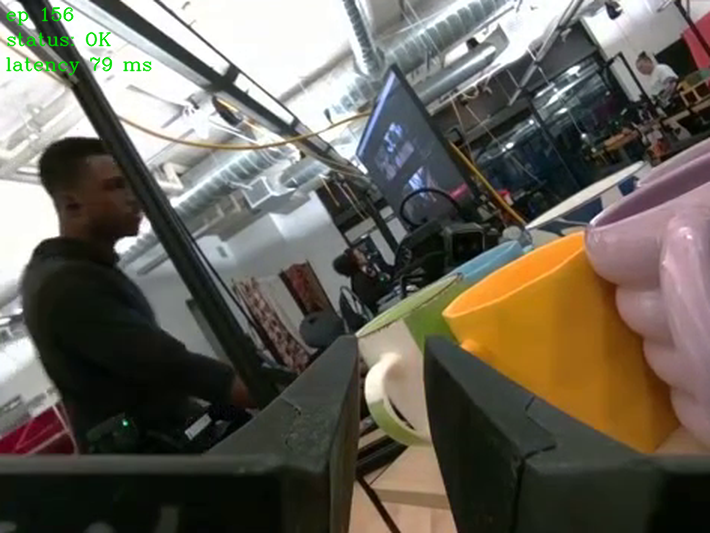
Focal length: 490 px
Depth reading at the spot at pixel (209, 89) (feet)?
9.0 feet
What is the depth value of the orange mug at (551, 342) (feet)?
0.7 feet
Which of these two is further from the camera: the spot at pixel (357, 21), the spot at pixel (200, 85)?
the spot at pixel (357, 21)
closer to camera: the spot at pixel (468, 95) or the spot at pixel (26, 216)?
the spot at pixel (26, 216)
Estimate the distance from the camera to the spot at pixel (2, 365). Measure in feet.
16.5 feet
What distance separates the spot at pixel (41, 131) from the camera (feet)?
11.4 feet
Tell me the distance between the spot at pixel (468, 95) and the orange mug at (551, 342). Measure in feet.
18.6 feet
